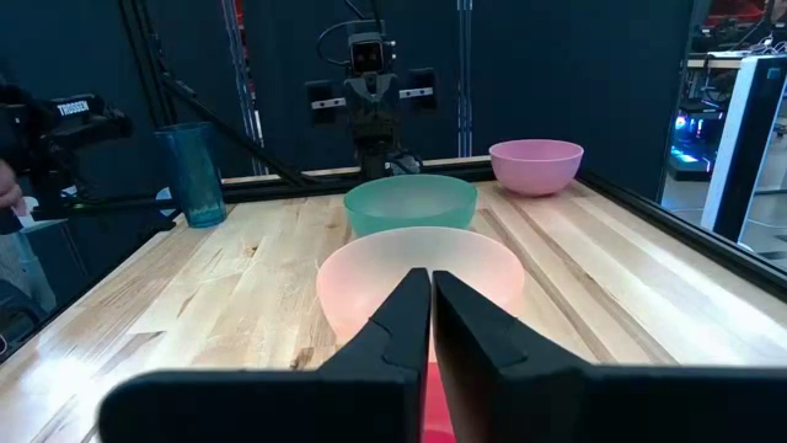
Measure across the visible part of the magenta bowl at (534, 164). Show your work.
Physical size ≈ 13.3 cm
Opposite edges: (493, 167), (578, 167)
Apparent size = 578 - 493 = 85 px
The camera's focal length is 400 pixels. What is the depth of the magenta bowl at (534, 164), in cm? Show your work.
Depth = focal length * physical size / apparent size = 400 * 13.3 / 85 = 62.6 cm
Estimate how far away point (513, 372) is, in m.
0.057
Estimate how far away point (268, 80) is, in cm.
159.0
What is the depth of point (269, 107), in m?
1.630
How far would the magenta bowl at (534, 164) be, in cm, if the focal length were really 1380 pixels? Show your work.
Depth = focal length * physical size / apparent size = 1380 * 13.3 / 85 = 215.9 cm
